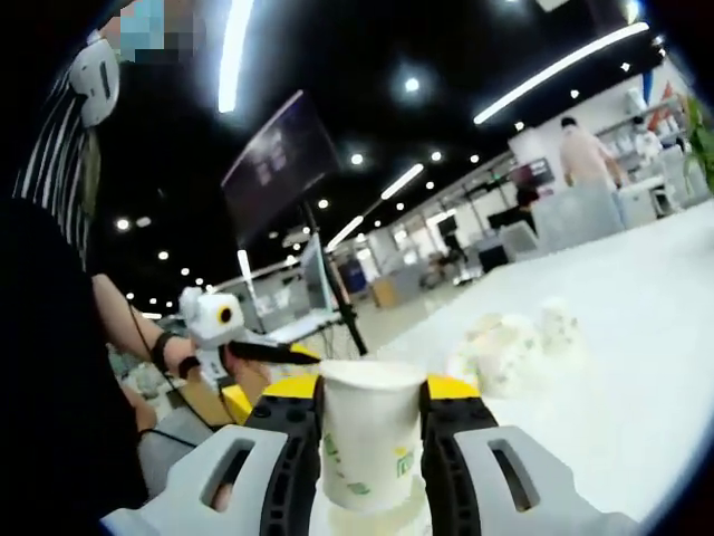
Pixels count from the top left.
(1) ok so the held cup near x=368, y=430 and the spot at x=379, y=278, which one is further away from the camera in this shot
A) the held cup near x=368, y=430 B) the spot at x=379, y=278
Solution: B
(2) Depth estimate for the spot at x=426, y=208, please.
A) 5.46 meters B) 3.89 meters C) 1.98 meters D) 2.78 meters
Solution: A
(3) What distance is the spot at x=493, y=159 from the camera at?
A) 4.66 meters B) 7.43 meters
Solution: A
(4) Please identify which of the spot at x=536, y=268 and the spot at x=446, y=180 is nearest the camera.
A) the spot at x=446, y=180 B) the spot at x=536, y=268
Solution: B
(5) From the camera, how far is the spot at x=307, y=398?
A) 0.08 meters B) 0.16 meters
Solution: A
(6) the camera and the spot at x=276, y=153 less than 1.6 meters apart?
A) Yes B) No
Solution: A
